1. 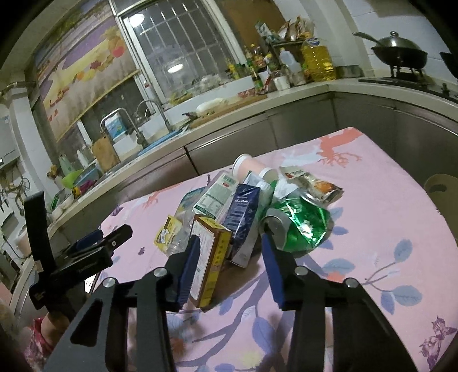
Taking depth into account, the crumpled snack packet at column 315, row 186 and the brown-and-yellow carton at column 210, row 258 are 20.6 cm apart.
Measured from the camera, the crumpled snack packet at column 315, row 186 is 27.6 cm away.
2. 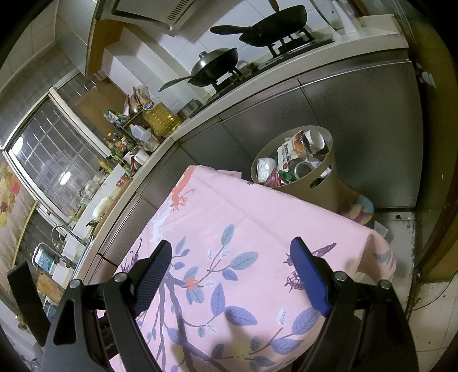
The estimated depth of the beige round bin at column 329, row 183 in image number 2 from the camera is 32.7 cm.
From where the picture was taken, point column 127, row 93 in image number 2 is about 115.2 cm away.
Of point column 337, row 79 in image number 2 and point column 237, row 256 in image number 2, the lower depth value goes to point column 237, row 256 in image number 2.
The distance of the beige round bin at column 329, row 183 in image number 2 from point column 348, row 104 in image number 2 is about 26.7 cm.
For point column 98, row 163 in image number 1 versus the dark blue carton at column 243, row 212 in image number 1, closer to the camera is the dark blue carton at column 243, row 212 in image number 1.
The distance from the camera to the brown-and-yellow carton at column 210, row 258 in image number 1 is 19.7 cm.
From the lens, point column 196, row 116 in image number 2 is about 71.5 cm away.
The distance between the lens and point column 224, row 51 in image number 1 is 102.4 cm.
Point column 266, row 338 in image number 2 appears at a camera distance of 15.1 cm.
